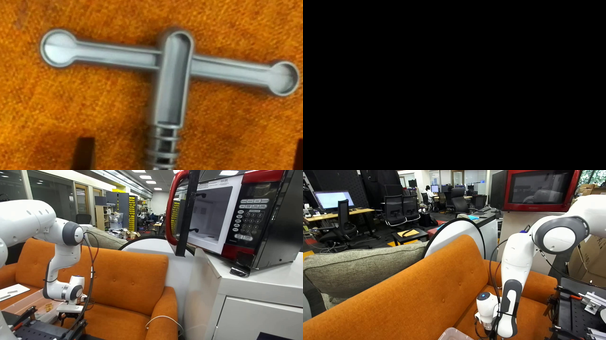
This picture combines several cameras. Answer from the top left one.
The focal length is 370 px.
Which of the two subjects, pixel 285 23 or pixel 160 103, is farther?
pixel 285 23

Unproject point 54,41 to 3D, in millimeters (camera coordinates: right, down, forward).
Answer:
(-38, -17, 143)

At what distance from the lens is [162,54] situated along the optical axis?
148 millimetres

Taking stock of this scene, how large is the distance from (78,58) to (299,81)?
10.4cm

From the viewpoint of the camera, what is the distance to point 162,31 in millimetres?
155

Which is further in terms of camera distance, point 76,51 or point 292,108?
point 292,108

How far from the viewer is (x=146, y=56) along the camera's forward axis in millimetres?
149

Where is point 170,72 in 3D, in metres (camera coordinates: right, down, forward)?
(0.007, -0.005, 0.149)

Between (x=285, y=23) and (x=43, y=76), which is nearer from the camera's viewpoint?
(x=43, y=76)

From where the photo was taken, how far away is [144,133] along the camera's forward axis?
16.1 centimetres

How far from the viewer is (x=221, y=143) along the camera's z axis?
168mm

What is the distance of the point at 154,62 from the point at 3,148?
7.2cm

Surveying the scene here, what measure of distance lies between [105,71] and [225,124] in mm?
60

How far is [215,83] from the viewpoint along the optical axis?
16.6 centimetres

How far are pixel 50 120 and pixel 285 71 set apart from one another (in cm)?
10.3

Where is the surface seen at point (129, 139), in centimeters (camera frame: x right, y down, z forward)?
(-1.0, 2.4, 16.0)

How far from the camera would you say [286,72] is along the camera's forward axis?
0.164m

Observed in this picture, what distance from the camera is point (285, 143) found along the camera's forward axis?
17.6cm

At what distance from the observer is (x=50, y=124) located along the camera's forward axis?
0.152 meters

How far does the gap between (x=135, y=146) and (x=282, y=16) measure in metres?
0.090

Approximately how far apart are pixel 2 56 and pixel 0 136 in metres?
0.033
